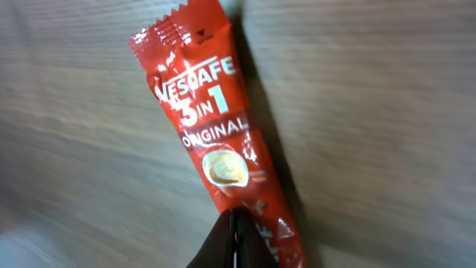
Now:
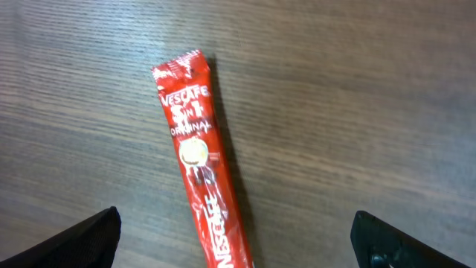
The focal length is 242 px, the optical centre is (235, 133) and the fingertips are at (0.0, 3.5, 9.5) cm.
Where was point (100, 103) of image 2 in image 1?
[115, 111]
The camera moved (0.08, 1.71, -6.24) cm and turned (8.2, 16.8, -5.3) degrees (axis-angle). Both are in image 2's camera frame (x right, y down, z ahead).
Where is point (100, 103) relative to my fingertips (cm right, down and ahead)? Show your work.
Same point in image 1: (115, 111)
Lens distortion: small
Corrected for the turn = (115, 111) rotated by (-8.2, -16.8, 5.3) degrees = (11, 128)
Parallax in x = 11 - 100 = -89 px
Pixels from centre = 11 - 235 = -224 px
Depth = (focal length × move right - pixels from centre × move ahead) / parallax = (242 × 0.08 - (-224) × (-6.24)) / (-89) = (19.36 - 1397.76) / (-89) = -1378.4 / (-89) = 15.5 cm
Right of the camera ≈ -8.8 cm
Down from the camera ≈ -1.9 cm
From the fingertips = (right, down, depth) - fingertips = (-8.8, -1.9, 15.5) - (0.0, 3.5, 9.5) = (-8.8, -5.4, 6.0) cm
Would closing now pinch that exact spot? no
